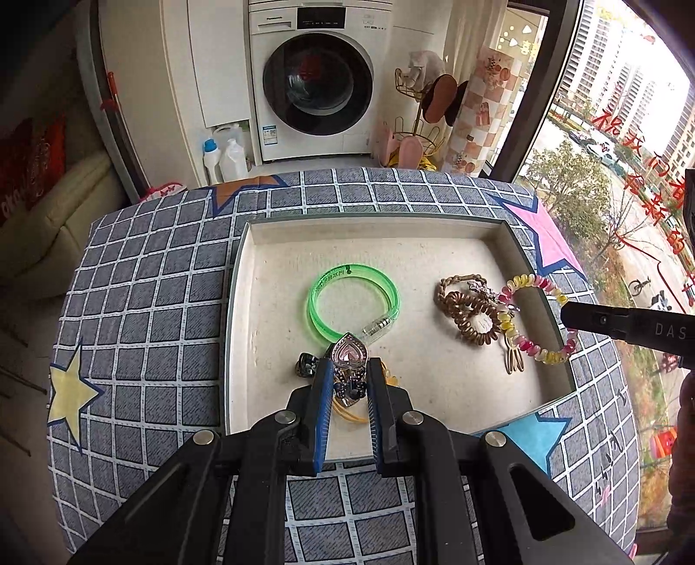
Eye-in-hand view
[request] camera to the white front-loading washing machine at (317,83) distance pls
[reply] 84.0cm.
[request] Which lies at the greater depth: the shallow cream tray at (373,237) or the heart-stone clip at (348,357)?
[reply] The shallow cream tray.
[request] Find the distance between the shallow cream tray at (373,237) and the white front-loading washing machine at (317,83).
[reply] 100.3cm.
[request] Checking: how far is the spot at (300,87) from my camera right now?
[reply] 86.4cm.
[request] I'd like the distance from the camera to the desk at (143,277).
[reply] 23.9cm.
